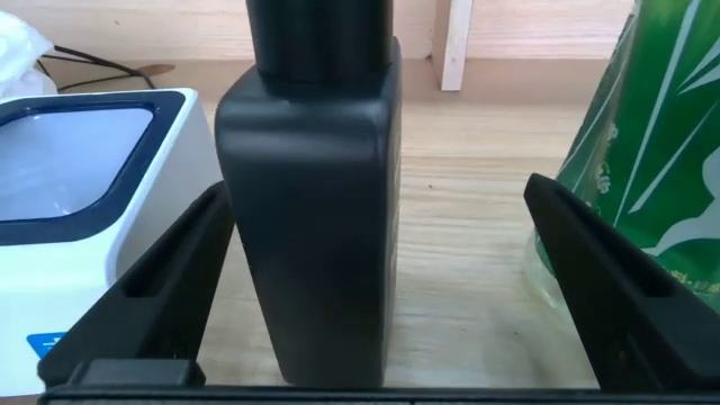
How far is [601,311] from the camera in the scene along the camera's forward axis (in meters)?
0.08

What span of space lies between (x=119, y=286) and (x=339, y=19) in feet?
0.23

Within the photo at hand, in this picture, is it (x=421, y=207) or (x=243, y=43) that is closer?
(x=421, y=207)

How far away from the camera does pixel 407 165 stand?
0.25 meters

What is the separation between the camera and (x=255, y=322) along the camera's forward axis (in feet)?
0.51

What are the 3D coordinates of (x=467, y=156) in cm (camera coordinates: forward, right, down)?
(25.3, 7.3, -3.0)

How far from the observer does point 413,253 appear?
0.602 ft

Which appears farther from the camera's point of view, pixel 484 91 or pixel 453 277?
pixel 484 91

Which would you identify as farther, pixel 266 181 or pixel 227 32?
pixel 227 32

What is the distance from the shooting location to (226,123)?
0.07m

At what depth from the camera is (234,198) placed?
78mm

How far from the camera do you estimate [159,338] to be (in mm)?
71

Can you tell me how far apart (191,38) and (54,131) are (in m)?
0.34

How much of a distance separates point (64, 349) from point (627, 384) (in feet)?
0.35

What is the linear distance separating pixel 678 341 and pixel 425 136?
8.91 inches

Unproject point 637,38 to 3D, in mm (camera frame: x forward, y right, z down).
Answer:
(102, 76, -45)

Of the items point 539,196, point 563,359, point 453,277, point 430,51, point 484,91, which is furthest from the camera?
point 430,51

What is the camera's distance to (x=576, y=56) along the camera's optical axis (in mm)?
400

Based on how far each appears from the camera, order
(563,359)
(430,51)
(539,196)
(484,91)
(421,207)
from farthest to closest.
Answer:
(430,51), (484,91), (421,207), (563,359), (539,196)

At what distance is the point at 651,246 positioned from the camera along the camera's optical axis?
0.11m

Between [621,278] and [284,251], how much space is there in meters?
0.07

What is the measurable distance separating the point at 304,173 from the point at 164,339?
43 mm

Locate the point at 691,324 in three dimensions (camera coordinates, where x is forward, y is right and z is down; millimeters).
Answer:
(69, 62, 23)
